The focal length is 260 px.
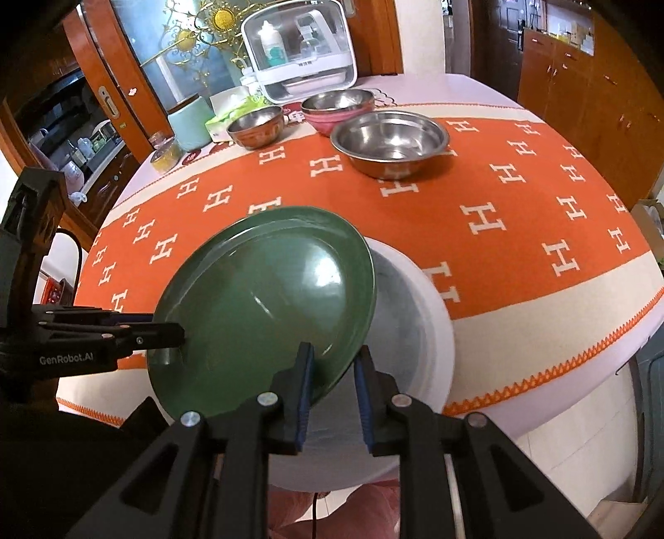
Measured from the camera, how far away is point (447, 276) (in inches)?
8.57

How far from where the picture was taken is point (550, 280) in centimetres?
19.1

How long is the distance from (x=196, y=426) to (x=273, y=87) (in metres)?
0.711

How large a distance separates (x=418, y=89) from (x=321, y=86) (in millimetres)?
250

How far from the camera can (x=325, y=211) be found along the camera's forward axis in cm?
17.7

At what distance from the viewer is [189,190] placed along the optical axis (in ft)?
1.285

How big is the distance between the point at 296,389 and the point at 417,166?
0.266 meters

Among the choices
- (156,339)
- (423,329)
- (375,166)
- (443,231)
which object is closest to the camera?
(156,339)

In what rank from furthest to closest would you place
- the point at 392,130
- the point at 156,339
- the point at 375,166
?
the point at 392,130
the point at 375,166
the point at 156,339

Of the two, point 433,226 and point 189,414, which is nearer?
point 189,414

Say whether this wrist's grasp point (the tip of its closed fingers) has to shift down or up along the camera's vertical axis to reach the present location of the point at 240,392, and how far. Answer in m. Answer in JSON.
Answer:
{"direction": "down", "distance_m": 0.029}

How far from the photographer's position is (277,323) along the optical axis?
158 mm

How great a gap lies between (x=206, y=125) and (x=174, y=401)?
569mm

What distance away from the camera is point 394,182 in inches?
11.49

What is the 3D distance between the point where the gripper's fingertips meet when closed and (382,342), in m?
0.071

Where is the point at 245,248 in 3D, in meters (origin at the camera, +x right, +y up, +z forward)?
(-0.071, 0.030, 0.197)

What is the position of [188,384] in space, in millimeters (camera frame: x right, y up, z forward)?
(-100, -68, 145)

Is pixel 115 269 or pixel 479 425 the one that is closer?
pixel 479 425

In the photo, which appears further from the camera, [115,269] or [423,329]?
[115,269]

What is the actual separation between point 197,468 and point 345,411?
5.27 inches

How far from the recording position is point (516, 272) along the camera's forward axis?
204mm

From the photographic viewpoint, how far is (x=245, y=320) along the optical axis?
0.167 meters

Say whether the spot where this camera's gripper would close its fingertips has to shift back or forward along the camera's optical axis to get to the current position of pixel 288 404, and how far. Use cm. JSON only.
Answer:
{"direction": "back", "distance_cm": 5.0}

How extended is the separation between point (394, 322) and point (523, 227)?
0.201 m

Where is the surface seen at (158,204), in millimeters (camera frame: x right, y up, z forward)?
(-348, 162, 400)

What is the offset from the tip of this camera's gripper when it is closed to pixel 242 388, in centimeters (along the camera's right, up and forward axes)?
(-5.6, -2.6, 0.9)

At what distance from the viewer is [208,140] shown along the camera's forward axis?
1.603ft
